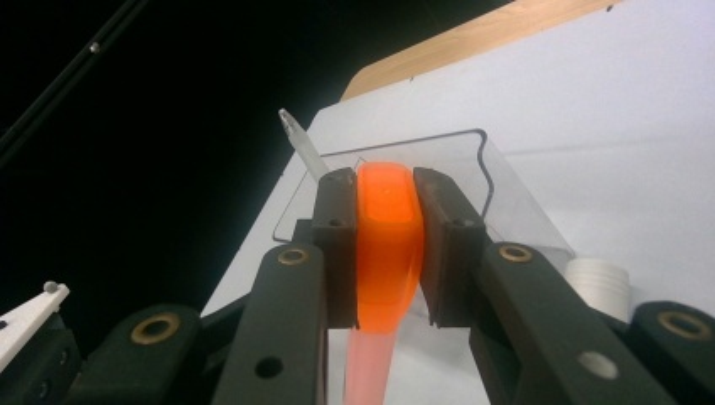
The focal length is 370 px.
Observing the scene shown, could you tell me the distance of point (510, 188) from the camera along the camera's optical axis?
0.150 metres

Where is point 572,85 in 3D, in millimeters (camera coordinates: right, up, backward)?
(153, 83, -258)

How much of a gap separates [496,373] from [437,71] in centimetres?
38.1

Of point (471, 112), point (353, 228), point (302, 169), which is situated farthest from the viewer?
point (302, 169)

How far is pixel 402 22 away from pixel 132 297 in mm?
1295

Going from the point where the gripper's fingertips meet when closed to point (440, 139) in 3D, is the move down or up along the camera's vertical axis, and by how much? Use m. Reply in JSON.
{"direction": "up", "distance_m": 0.034}

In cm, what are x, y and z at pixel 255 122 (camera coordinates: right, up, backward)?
(-33.3, 26.3, -120.4)

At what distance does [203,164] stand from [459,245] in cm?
115.7

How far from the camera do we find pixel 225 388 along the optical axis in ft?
0.148

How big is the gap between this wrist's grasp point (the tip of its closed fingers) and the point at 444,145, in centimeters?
6.7

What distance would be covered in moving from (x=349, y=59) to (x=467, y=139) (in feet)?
4.337

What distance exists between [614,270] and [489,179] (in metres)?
0.075

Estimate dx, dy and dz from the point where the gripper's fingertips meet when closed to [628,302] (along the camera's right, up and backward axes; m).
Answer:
(0.110, -0.038, -0.047)

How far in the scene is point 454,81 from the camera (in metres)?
0.366

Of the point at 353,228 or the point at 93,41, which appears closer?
the point at 353,228

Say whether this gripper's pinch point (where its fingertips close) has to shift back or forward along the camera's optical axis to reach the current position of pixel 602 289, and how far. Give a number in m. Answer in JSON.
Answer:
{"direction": "forward", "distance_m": 0.043}

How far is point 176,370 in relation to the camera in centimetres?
5.2

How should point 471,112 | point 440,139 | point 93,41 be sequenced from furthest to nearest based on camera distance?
point 93,41
point 471,112
point 440,139

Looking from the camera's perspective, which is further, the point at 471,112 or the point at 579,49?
the point at 471,112

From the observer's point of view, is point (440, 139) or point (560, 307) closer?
point (560, 307)

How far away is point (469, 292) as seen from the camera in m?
0.080

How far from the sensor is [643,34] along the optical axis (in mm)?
241

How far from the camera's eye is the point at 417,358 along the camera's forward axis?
22.5 centimetres

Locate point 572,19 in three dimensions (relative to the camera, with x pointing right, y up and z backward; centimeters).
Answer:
(19.3, 16.3, -32.5)

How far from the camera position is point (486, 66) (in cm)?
34.2

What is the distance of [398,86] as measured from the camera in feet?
1.452

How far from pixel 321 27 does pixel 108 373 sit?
139.7 centimetres
